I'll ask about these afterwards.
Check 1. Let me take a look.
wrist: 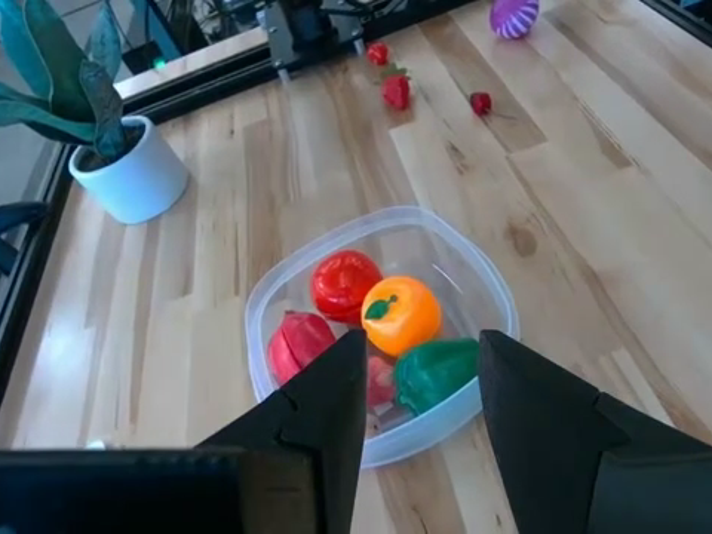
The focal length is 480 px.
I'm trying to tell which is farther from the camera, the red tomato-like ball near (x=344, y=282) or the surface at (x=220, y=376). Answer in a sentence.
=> The surface at (x=220, y=376) is farther.
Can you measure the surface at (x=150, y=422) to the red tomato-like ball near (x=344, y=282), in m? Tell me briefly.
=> About 0.191 m.
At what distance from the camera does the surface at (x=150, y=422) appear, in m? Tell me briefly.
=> Looks like 0.376 m.
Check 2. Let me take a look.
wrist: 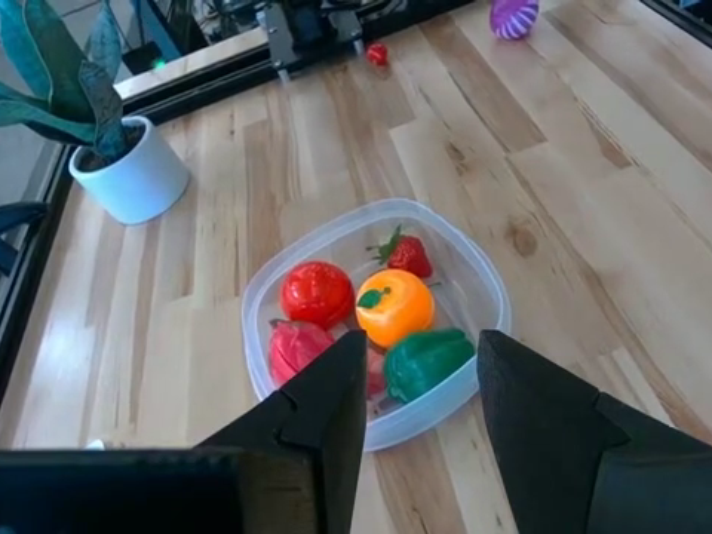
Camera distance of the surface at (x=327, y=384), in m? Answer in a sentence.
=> It's 0.077 m away.
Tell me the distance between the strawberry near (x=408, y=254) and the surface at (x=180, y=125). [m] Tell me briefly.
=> 0.450 m
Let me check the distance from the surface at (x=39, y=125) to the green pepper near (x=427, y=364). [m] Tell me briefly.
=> Close to 0.422 m.
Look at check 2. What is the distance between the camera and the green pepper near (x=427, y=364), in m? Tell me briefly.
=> Roughly 0.271 m.
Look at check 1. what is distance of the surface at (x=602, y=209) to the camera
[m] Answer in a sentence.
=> It's 0.361 m away.
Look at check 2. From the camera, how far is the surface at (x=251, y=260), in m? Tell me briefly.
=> About 0.453 m.
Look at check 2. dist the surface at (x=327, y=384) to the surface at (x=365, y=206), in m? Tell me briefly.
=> 0.375 m or so.
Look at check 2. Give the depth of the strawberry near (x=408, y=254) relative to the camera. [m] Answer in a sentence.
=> It's 0.354 m away.
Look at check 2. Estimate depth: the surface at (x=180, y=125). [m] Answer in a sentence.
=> It's roughly 0.662 m from the lens.
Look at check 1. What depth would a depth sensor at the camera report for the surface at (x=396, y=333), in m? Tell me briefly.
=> Maybe 0.292 m.
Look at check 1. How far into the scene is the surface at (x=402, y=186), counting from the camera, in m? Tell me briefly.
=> Looks like 0.451 m.
